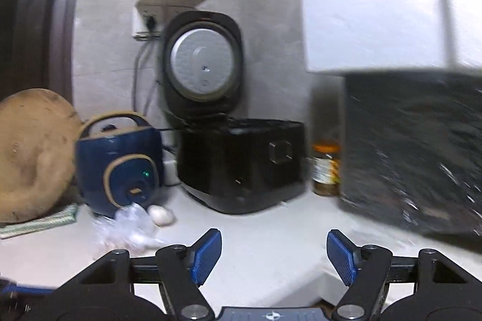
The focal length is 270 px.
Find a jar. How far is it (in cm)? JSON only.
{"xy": [325, 153], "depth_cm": 58.0}
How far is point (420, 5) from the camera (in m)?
0.266
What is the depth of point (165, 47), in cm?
58.5
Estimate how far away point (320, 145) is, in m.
0.598
